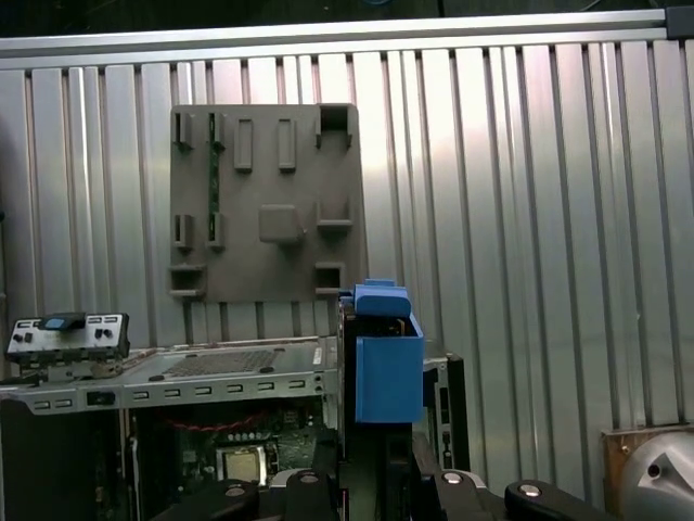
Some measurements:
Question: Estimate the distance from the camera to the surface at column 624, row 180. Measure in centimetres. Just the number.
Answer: 49.7

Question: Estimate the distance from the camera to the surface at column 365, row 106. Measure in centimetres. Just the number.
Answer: 48.5

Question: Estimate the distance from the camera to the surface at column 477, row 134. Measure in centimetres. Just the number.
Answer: 49.1

